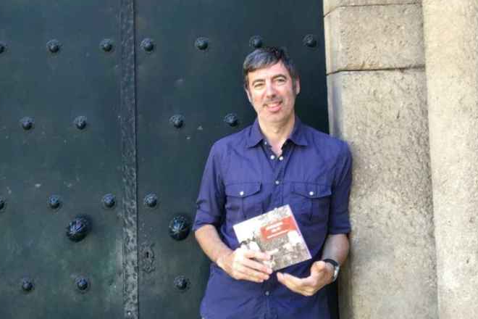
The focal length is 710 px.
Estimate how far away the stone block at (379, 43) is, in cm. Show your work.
Edge pixels: (325, 38), (422, 38)
Real span ≈ 33.0 cm
Span in the image = 422 − 325 = 97 px
Distance = focal length × real span ÷ span in the image = 710 × 33.0 ÷ 97 = 241.5 cm
